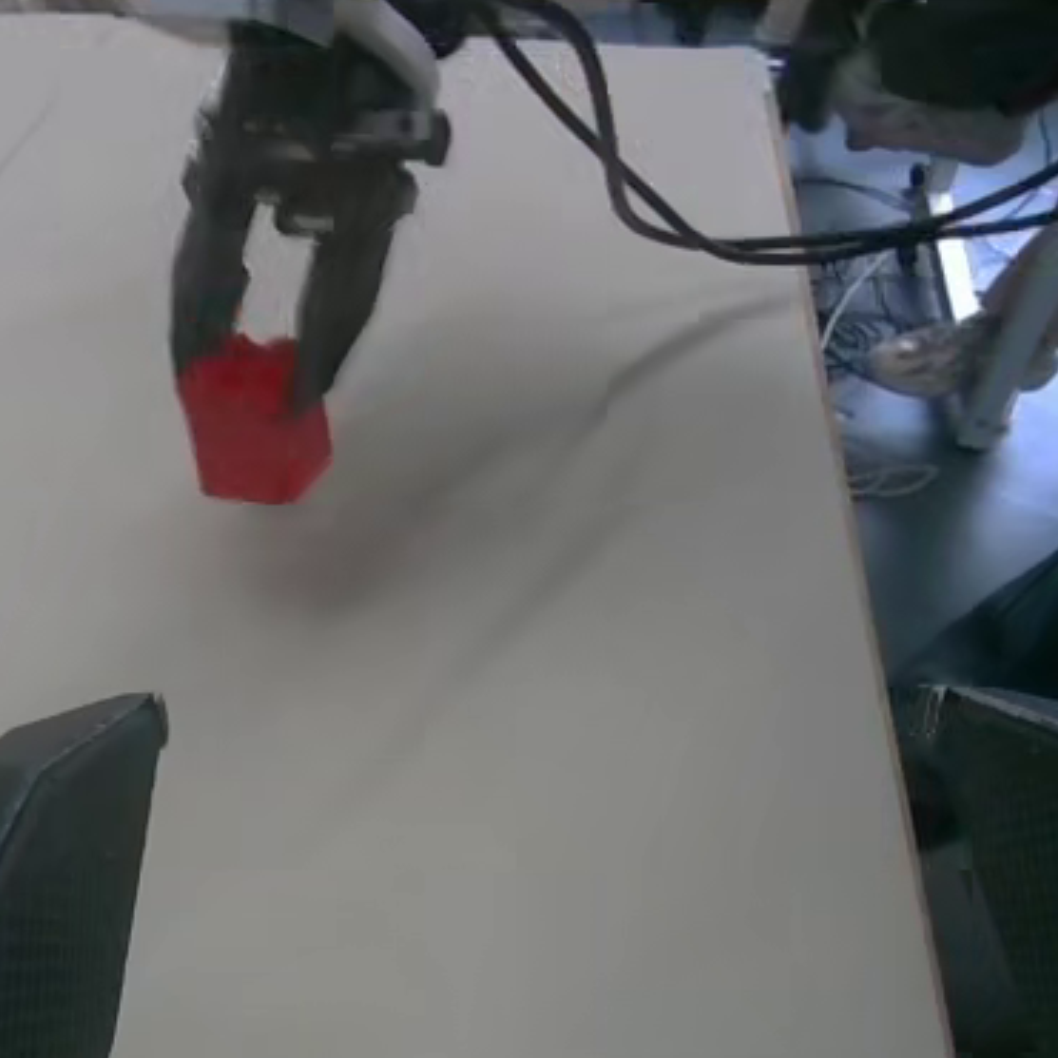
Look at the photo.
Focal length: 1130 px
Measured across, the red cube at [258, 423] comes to 4.0 centimetres.
